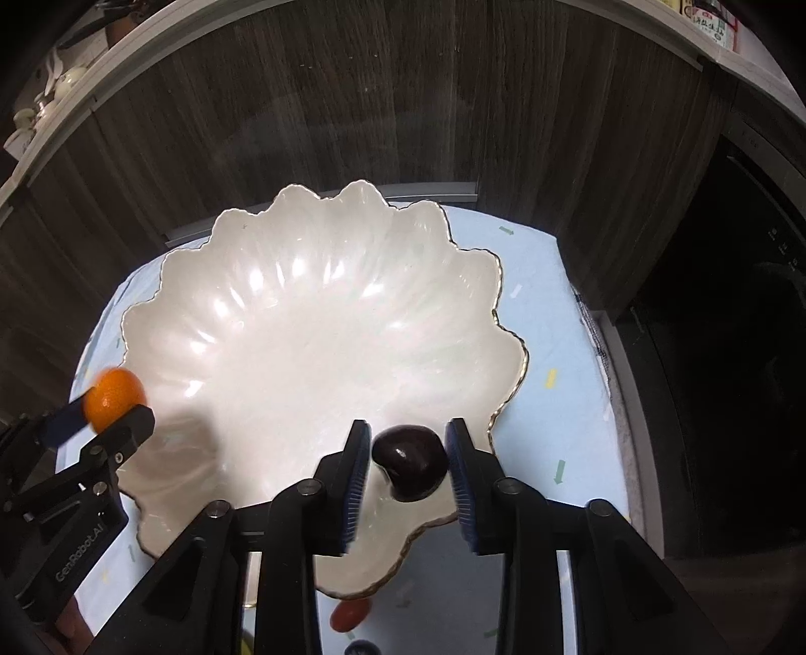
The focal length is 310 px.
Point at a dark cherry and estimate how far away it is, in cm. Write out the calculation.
Location: (412, 458)
Endpoints: (386, 473), (442, 444)
Size in the image = √((442 - 386)² + (473 - 444)²) = 63 px
Physical size ≈ 2.2 cm
Distance = focal length · physical size / size in the image = 310 · 2.2 / 63 = 10.8 cm
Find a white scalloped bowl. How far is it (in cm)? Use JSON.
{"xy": [315, 315], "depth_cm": 24.1}
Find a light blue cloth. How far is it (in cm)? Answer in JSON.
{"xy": [441, 603], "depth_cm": 13.5}
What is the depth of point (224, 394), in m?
0.21
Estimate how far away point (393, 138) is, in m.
0.36
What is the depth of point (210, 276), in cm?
22.8
